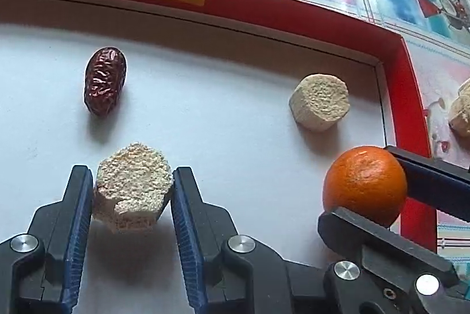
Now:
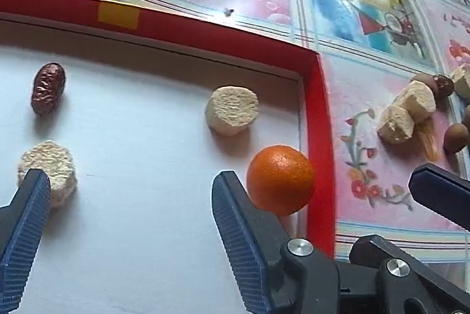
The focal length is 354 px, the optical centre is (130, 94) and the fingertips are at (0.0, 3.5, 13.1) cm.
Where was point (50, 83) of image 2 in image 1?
[109, 73]
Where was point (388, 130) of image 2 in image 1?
[461, 121]
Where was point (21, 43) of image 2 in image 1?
[60, 24]
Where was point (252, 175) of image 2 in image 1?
[338, 179]
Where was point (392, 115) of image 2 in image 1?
[464, 105]
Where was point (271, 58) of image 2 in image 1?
[352, 40]
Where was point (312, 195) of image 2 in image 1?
[405, 198]
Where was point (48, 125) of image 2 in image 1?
[109, 125]
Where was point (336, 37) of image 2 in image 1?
[400, 19]
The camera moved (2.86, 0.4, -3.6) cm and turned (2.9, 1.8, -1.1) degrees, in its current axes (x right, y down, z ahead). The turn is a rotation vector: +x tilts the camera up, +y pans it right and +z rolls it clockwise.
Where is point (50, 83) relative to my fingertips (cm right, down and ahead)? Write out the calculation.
In image 1: (109, 73)
Lens distortion: small
Without the rotation = (109, 73) rotated by (-2.9, -1.8, 1.1) degrees = (98, 90)
Shift in x = 98 − 50 = 48 px
Pixels from centre = 98 − 130 = -32 px
Depth = (focal length × move right − pixels from centre × move ahead) / shift = (354 × 2.86 − (-32) × (-3.6)) / 48 = (1012.44 − 115.2) / 48 = 897.24 / 48 = 18.7 cm
Right of the camera = (x − centre x) × depth / focal length = (50 − 130) × 18.7 / 354 = -4.2 cm
Down from the camera = (y − centre y) × depth / focal length = (83 − 94) × 18.7 / 354 = -0.6 cm
From the fingertips = (right, down, depth) − fingertips = (-4.2, -0.6, 18.7) − (0.0, 3.5, 13.1) = (-4.2, -4.1, 5.6) cm
Between the fingers? no
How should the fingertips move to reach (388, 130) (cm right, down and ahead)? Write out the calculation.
In image 1: (461, 121)
Lens distortion: too large to triangulate
Depth by eye ≈ 18.4 cm
Right of the camera ≈ 16.8 cm
Down from the camera ≈ 2.3 cm
From the fingertips = (right, down, depth) − fingertips = (16.8, 2.3, 18.4) − (0.0, 3.5, 13.1) = (16.8, -1.2, 5.3) cm
Between the fingers? no
